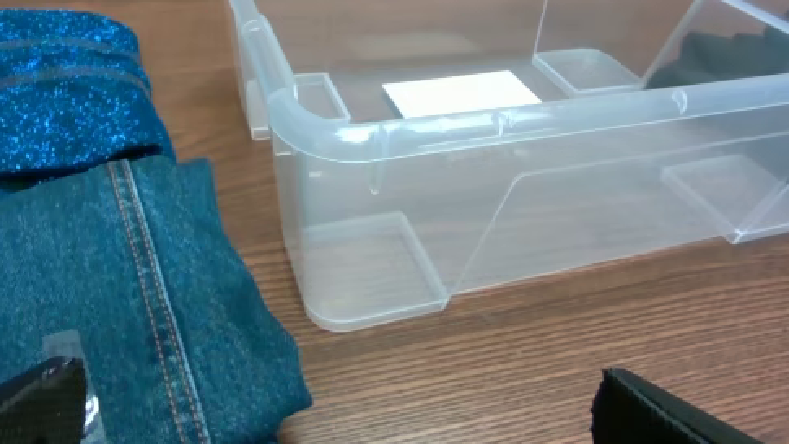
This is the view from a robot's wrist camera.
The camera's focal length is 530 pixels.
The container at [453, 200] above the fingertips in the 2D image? Yes
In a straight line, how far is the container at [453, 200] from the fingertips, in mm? Around 135 mm
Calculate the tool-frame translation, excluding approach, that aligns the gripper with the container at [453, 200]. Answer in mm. Right 48 mm; down 22 mm
